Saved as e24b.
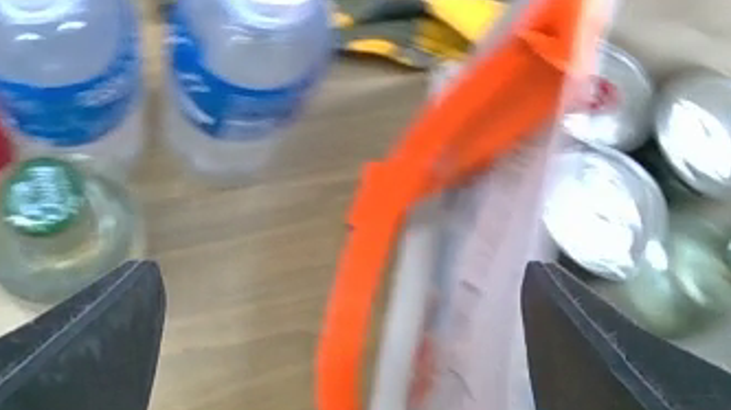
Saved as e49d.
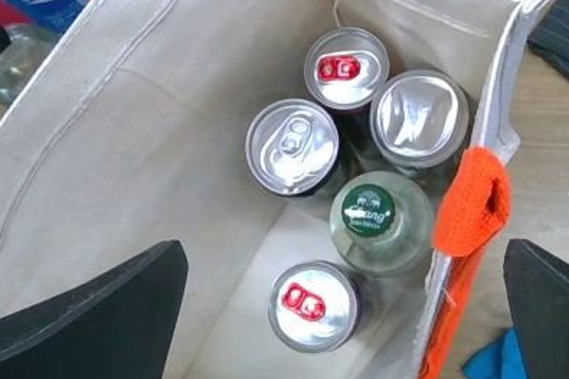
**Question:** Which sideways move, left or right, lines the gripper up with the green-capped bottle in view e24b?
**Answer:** left

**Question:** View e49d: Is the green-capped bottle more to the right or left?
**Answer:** right

